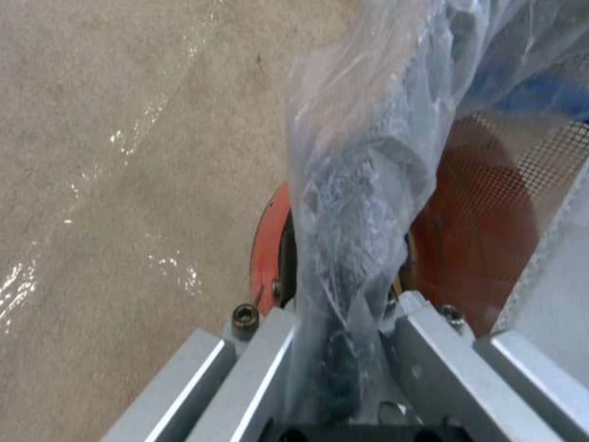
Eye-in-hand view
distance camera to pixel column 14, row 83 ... 406 mm
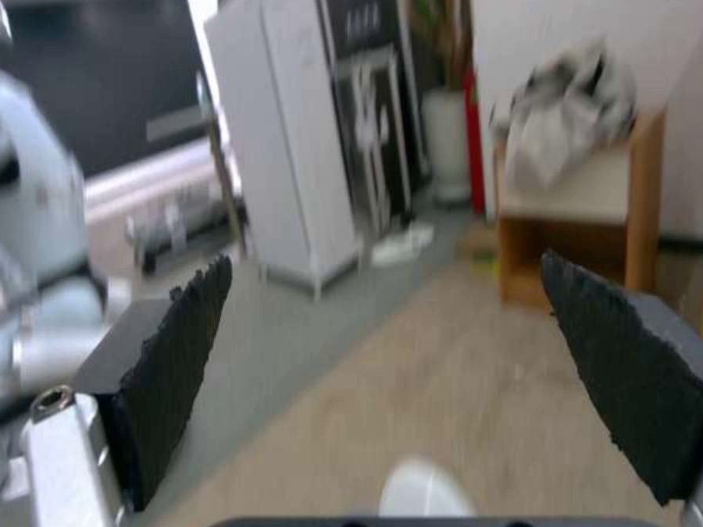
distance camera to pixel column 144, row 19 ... 4425 mm
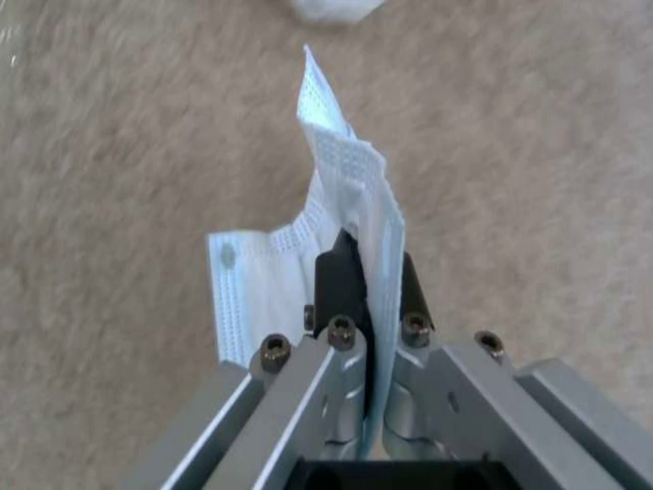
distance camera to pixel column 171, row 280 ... 137 mm
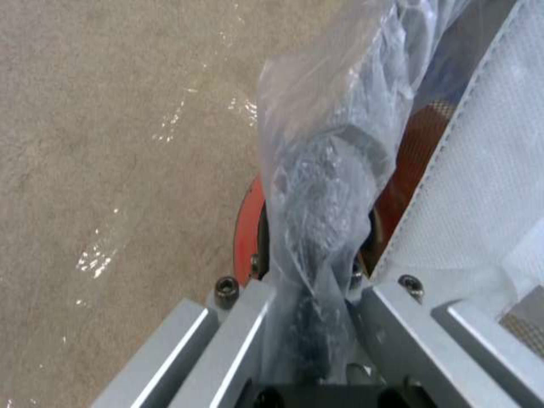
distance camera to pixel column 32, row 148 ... 378 mm
